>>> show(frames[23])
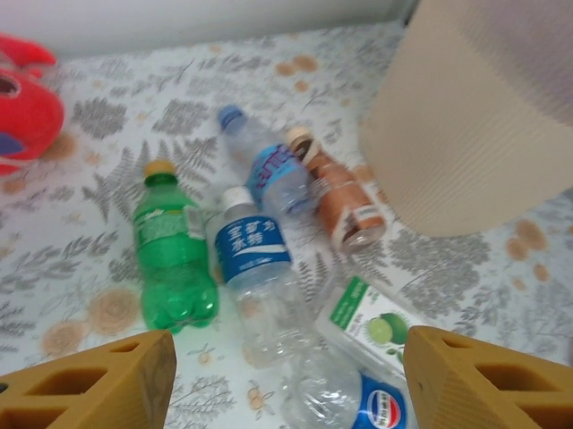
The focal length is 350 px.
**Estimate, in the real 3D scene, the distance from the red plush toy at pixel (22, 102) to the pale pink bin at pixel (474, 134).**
15.3 inches.

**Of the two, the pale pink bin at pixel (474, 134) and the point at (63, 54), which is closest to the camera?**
The pale pink bin at pixel (474, 134).

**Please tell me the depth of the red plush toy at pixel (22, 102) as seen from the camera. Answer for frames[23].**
11.8 inches.

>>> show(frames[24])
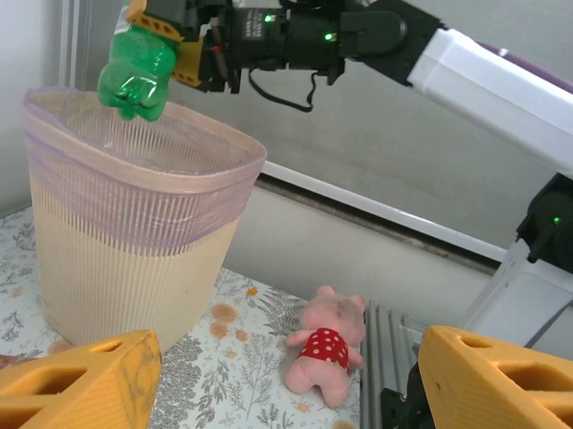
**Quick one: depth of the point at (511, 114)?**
11.7 inches.

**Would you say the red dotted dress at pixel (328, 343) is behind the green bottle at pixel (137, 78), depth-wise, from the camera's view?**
Yes.

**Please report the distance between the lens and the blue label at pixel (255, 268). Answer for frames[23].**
11.4 inches.

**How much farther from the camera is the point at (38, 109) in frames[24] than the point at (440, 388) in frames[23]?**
10.8 inches.

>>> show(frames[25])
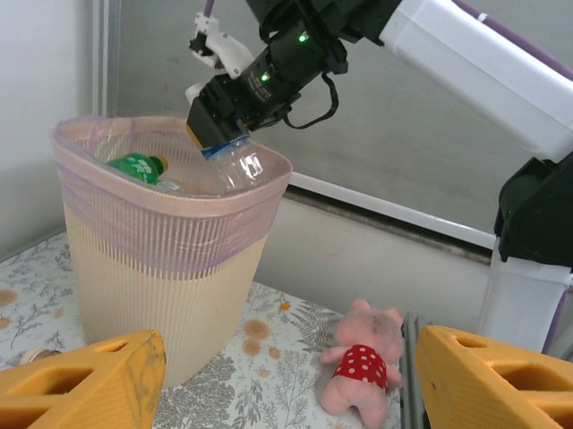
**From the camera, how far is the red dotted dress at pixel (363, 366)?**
19.5 inches.

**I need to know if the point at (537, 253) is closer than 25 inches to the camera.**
Yes.

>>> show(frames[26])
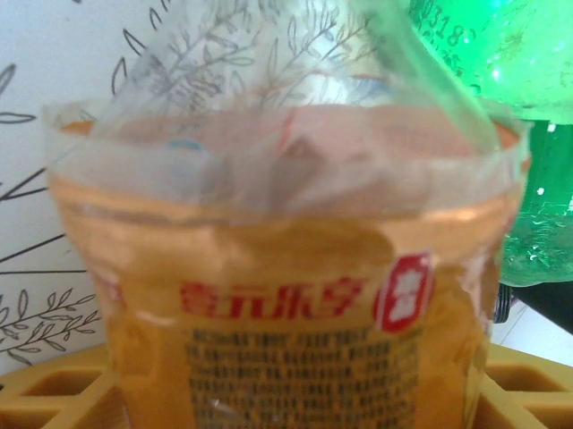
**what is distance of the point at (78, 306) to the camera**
2.8 inches.

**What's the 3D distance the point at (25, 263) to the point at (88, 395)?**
1.0 inches.

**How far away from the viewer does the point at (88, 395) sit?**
2.4 inches.

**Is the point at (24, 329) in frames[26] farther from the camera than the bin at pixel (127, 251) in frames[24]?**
No.

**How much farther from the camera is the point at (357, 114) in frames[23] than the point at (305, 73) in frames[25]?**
6.5 inches.

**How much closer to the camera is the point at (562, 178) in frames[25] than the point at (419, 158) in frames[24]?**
16.3 inches.

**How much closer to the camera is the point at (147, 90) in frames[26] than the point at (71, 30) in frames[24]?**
23.5 inches.

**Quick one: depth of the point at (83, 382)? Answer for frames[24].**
2.6 inches.

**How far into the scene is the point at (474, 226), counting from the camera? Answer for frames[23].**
16.0 inches.

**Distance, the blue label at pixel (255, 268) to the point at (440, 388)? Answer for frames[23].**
8.8 inches.

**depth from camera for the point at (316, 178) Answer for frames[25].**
28.5 inches.

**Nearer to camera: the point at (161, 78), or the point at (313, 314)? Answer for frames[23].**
The point at (313, 314).

